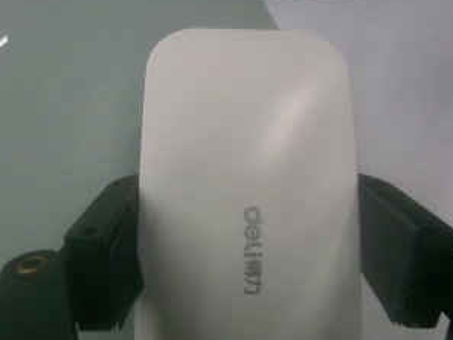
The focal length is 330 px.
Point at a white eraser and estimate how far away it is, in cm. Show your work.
Pixel: (250, 223)
Opposite edges: (141, 193), (356, 193)
Size in the image = 356 − 141 = 215 px
Real size ≈ 5.8 cm
Distance = focal length × real size / size in the image = 330 × 5.8 / 215 = 8.9 cm
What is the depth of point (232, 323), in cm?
8.2
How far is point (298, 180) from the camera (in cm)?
8.7
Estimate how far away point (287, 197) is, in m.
0.086
